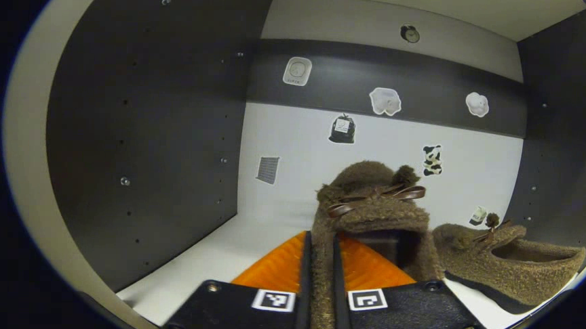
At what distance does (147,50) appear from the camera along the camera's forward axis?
0.113 m

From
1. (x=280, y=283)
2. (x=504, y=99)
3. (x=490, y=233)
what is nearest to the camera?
(x=280, y=283)

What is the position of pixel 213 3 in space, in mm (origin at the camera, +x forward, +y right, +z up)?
(152, -91, 182)

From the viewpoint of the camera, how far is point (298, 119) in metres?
0.291

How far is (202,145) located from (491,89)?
425 mm

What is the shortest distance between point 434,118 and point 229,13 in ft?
1.024

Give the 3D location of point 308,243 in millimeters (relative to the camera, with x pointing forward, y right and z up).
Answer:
(128, 9, -57)

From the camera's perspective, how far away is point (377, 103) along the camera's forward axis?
26.3 cm

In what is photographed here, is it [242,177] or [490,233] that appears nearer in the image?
[490,233]

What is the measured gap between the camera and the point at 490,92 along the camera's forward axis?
0.214 meters

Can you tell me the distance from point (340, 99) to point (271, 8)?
0.217 m

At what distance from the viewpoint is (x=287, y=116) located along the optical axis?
29.3 centimetres

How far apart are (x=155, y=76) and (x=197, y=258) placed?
8.35 inches

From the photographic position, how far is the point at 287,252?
116mm

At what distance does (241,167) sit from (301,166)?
3.66 inches

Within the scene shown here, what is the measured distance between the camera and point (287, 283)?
8.2 cm

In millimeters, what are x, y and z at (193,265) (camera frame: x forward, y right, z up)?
(196, -111, -127)

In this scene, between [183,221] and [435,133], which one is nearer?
[183,221]

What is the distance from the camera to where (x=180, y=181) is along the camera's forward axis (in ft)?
0.658

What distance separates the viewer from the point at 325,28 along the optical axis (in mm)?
257

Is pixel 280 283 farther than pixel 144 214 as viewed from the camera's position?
No

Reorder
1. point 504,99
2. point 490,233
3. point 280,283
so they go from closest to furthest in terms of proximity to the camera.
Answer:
point 280,283, point 490,233, point 504,99

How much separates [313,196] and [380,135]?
0.135 metres
